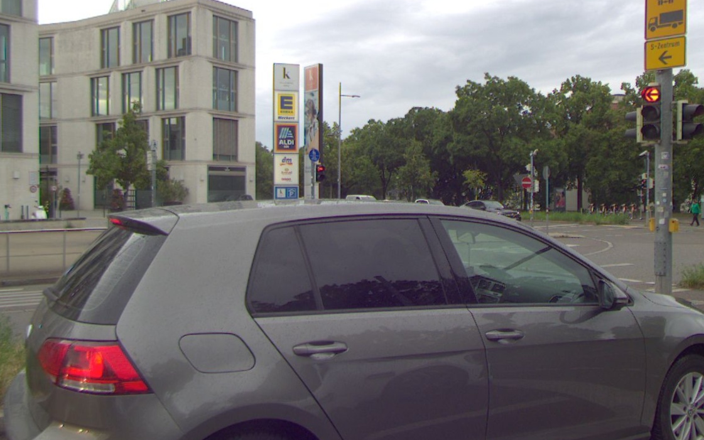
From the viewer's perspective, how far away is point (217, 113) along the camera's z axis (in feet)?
165

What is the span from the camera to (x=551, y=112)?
60.1 metres

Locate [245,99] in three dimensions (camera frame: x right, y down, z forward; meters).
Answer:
(-8.96, -9.84, 52.08)

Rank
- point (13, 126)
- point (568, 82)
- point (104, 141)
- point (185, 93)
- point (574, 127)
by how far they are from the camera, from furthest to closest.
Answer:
point (568, 82) > point (574, 127) > point (185, 93) > point (13, 126) > point (104, 141)

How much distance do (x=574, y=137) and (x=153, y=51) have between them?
40.5 m

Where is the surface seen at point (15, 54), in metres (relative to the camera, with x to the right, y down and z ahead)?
(-20.24, -9.61, 37.14)

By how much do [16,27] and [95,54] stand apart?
17.2 meters

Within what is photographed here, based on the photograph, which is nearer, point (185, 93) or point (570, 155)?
point (185, 93)

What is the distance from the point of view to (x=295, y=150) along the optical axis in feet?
130

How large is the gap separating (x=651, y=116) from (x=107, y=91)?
162 feet

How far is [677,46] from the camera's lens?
9100 millimetres

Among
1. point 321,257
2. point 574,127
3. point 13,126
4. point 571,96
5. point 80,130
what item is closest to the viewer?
point 321,257

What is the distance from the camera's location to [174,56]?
4890 cm

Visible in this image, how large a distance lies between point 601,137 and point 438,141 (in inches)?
665

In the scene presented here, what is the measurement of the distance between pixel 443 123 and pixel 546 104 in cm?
1082

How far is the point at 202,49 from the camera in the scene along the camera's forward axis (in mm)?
48326

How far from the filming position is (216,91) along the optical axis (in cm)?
5956

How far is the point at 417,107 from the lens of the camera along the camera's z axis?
71.0m

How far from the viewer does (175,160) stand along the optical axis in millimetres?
49112

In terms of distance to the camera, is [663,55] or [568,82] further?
[568,82]

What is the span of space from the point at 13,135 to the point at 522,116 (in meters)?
44.0

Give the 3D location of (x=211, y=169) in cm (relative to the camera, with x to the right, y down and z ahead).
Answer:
(-1124, -392, 4986)

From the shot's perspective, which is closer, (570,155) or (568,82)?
(570,155)
